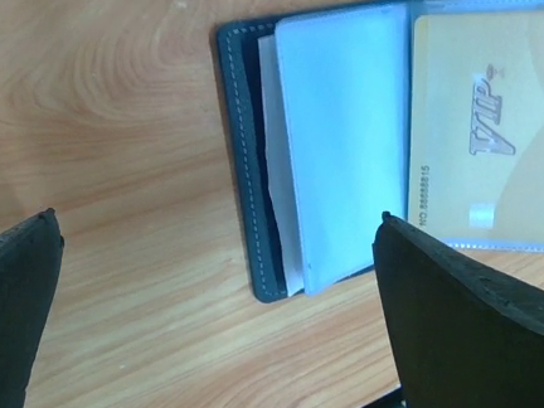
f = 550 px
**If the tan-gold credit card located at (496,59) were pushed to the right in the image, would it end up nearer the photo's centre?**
no

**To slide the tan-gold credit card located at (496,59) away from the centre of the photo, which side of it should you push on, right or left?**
left

